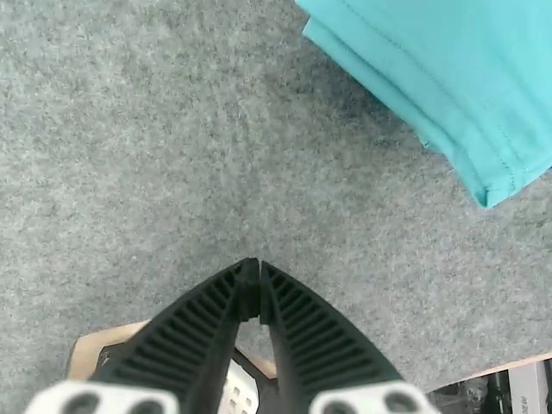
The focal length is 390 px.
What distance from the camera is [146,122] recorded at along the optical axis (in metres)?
0.220

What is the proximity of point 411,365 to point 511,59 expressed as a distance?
0.197 metres

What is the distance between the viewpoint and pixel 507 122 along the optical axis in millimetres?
175

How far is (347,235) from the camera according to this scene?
24.5 cm

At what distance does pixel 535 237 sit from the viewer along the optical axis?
260mm

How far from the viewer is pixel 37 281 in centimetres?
23.2

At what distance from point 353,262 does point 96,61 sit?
0.620ft

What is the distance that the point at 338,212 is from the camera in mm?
241

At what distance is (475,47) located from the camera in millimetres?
163

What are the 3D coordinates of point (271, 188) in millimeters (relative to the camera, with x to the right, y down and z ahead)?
(-8, -11, 234)

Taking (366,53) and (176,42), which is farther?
(176,42)

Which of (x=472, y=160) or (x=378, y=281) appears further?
(x=378, y=281)

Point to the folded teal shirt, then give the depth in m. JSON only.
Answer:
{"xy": [448, 78], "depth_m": 0.164}

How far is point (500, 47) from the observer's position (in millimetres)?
165

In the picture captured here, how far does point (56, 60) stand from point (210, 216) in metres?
0.117

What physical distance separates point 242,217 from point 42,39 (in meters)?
0.144

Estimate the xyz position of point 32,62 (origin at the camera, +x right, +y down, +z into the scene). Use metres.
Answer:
(-0.135, -0.078, 0.208)

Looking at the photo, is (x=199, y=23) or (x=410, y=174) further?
(x=410, y=174)
